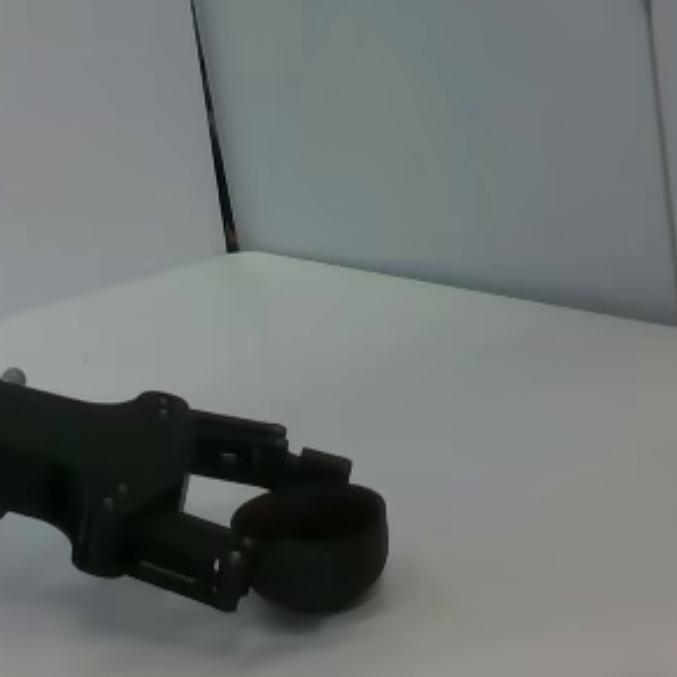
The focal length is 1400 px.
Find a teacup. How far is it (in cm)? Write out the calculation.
Pixel: (322, 550)
Opposite edges: (249, 557), (387, 540)
Size in pixels = sqrt((387 - 249)^2 + (557 - 540)^2) = 139 px
Real size: about 4.6 cm
Distance from the camera = focal length * real size / size in pixels = 1400 * 4.6 / 139 = 46.3 cm
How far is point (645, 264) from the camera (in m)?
0.691
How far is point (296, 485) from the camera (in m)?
0.481
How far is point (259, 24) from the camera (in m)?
0.919
